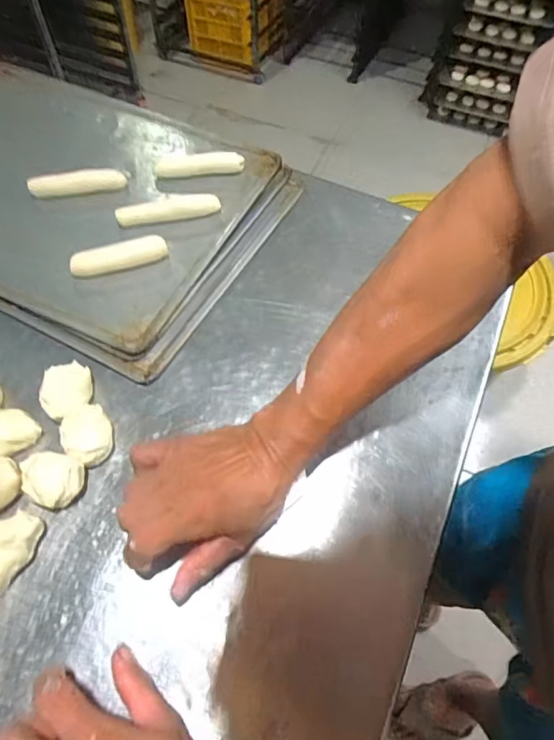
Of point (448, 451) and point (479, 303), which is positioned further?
point (448, 451)

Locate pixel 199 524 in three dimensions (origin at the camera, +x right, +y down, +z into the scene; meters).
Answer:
(-0.053, 0.105, 0.325)

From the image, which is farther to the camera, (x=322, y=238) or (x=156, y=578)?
(x=322, y=238)

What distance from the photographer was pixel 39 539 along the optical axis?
14.92 inches

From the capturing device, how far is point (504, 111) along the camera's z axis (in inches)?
75.22

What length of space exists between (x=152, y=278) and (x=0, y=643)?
339mm

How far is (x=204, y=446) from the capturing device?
0.363m

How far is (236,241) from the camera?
531 mm

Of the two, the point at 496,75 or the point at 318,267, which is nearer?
the point at 318,267

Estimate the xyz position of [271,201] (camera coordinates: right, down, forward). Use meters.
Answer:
(-0.006, -0.203, 0.578)

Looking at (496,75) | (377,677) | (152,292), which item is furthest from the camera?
(496,75)

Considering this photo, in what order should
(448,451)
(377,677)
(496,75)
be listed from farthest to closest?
(496,75) → (448,451) → (377,677)

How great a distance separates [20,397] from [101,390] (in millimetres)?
75

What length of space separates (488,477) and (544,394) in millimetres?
985

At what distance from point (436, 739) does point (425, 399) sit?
845mm

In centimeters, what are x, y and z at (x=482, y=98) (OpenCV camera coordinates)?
(81.9, -108.1, 190.1)

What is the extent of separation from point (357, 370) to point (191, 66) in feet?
8.789

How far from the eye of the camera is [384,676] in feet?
1.117

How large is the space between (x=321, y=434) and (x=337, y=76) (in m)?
2.485

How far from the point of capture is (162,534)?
1.038 feet

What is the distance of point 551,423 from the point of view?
1371 millimetres

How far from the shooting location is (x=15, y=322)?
483 millimetres

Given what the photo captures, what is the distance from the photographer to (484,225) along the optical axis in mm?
265
